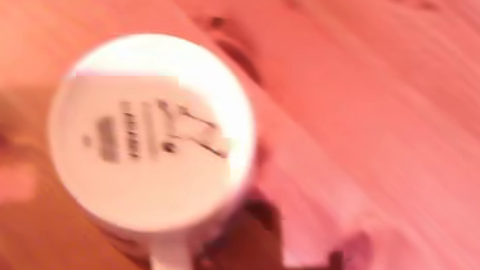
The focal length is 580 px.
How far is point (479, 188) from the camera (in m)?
0.284
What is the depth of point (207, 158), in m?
0.201
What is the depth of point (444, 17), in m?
0.296
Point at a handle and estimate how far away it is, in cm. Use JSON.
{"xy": [171, 261], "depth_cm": 21.7}
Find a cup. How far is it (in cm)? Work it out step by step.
Location: (152, 129)
Endpoints: (94, 222), (250, 106)
Apparent span = √((250 - 94)² + (222 - 106)²) = 194 px
Real span ≈ 6.7 cm
Depth = focal length × real span / apparent span = 580 × 6.7 / 194 = 20.0 cm
